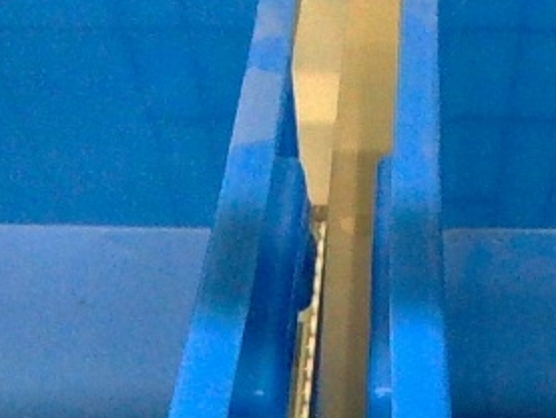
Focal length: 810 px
Q: Judging from the image, how far is point 125,177 from point 83,47, in mm? No need to be exact. Just the number.
A: 78
Q: Give me the range from the camera to point 83,338. (in mm) No need to be exact. Just the number.
A: 429
Q: Determine whether point 532,91 or point 125,177 is closer to the camera.
A: point 532,91
Q: depth from camera for point 33,286
(in mm) No need to be exact. Just the number.
A: 455
Q: I'd like the distance from the camera to point 93,298. (in mm) No need to be exact. Just the number.
A: 445
